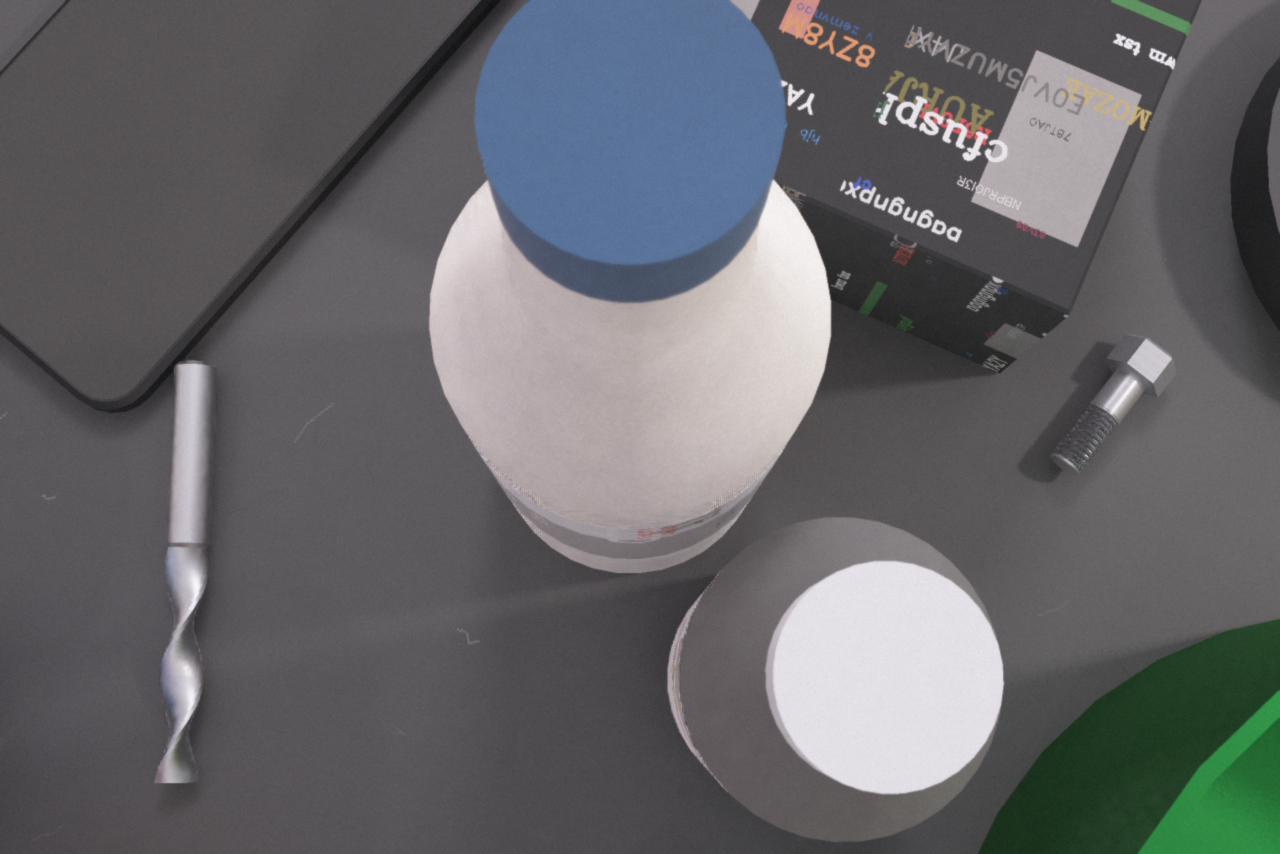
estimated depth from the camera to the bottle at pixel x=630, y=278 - 17.1 centimetres
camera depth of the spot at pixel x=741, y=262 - 19.4 centimetres
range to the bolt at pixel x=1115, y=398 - 38.8 centimetres
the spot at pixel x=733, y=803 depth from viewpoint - 38.4 centimetres
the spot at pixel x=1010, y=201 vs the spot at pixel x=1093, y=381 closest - the spot at pixel x=1010, y=201
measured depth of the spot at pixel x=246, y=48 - 40.1 centimetres
